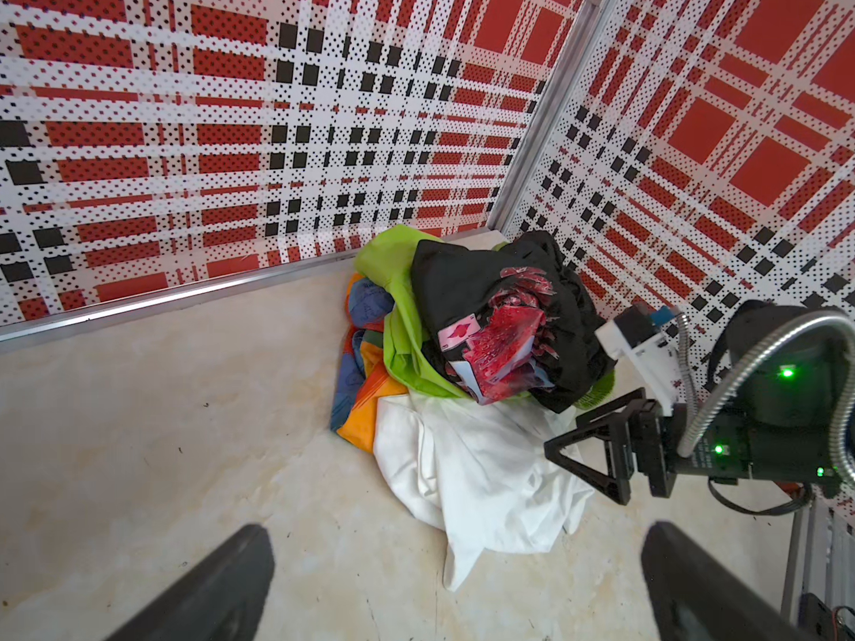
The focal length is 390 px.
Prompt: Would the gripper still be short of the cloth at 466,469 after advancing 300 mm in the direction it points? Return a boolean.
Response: false

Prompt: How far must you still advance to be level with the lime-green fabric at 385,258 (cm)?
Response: 38.7 cm

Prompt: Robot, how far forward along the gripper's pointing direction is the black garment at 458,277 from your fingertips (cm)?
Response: 32.9 cm

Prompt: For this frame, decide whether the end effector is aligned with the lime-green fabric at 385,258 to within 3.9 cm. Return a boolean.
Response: false

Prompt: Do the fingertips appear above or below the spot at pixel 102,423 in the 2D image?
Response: below

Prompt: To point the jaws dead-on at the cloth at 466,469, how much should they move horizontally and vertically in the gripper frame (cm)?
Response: 1.5 cm to the right, 21.3 cm down

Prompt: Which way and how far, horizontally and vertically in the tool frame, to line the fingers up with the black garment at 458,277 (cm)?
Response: 0.8 cm to the right, 5.5 cm down

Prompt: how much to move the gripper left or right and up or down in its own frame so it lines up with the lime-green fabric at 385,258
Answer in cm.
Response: 7.8 cm to the left, 5.3 cm down

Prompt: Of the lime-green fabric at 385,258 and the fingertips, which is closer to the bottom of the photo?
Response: the fingertips

